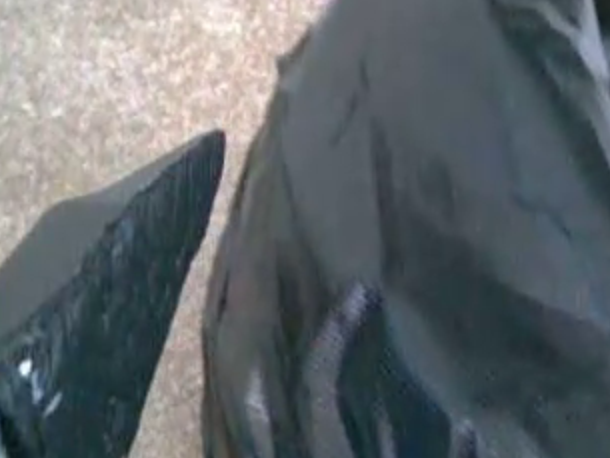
depth of point (7, 145) (centimeters) ... 40.6
depth of point (127, 83) (centimeters) ... 44.0
depth of point (109, 57) (centimeters) ... 44.2
depth of point (139, 59) (centimeters) ... 44.8
depth of point (197, 111) (centimeters) ... 44.8
depth of point (223, 107) (centimeters) ... 45.4
range point (139, 59) to point (197, 111) (centimeters) ... 4.5
point (79, 79) camera depth (centimeters) ... 43.1
